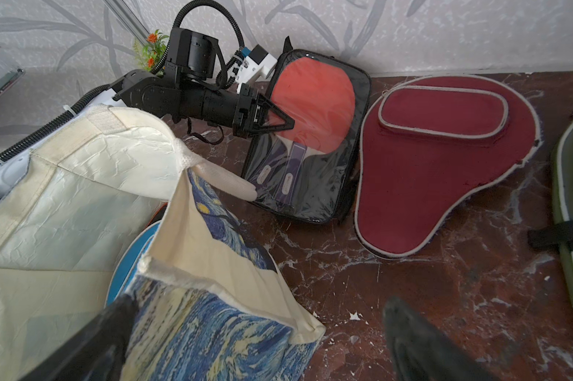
<question>State the lateral offset of the cream canvas bag at (64, 209) with respect to the gripper tips. No need to be exact.</question>
<answer>left: 253 mm</answer>
<question>Would the gripper still be short of the cream canvas bag at (64, 209) after advancing 460 mm in the direction it points? (Y/N)</question>
<answer>N</answer>
